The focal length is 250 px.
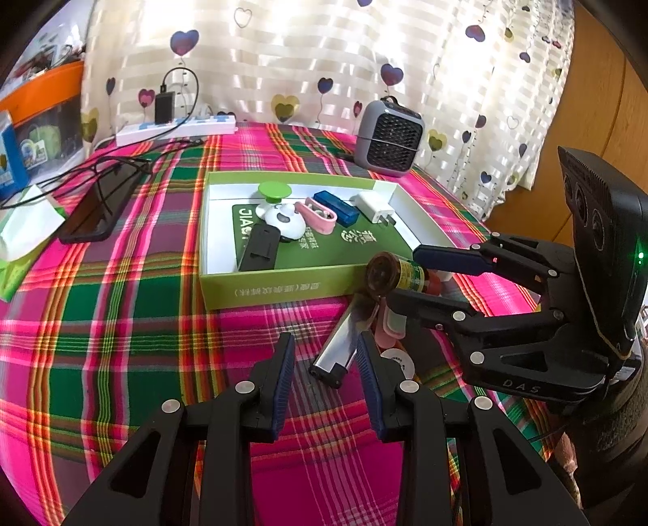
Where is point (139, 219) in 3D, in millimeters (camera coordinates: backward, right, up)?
(-200, -188, 56)

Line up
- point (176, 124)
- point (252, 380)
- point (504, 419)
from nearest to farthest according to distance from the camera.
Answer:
point (504, 419) → point (252, 380) → point (176, 124)

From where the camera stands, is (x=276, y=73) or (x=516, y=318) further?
(x=276, y=73)

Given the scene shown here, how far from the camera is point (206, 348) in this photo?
141 millimetres

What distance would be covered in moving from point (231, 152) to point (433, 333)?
1.211ft

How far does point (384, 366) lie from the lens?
0.090 meters

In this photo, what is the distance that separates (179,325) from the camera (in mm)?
145

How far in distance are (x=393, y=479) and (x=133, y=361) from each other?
0.577 ft

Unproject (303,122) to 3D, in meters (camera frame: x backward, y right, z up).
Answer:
(-0.538, -0.049, 0.381)

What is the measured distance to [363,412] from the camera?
0.451ft

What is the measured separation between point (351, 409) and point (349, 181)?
0.805 feet

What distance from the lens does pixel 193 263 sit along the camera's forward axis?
0.599 ft

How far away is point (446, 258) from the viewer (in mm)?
162

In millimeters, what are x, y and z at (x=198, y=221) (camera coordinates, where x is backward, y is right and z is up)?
(-218, -122, 53)

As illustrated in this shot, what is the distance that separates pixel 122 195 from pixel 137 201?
2.3 centimetres

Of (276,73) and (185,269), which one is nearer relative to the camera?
(185,269)

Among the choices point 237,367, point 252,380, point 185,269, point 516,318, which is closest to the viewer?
point 252,380

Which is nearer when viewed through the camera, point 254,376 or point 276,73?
point 254,376

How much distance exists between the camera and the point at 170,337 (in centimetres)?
13.8

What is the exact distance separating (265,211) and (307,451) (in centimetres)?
21.1

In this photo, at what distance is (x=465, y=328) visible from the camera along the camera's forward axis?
4.34 inches

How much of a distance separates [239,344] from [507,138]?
102.7cm

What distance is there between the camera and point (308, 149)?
1.386 feet
